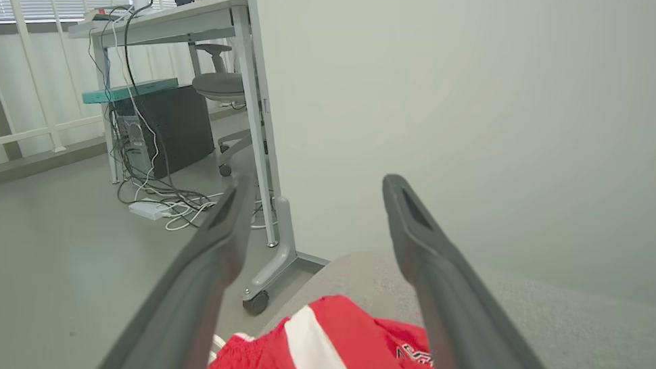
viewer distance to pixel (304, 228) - 0.93 metres
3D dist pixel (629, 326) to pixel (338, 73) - 0.59 metres
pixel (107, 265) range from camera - 1.13 metres
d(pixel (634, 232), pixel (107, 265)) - 1.40 metres
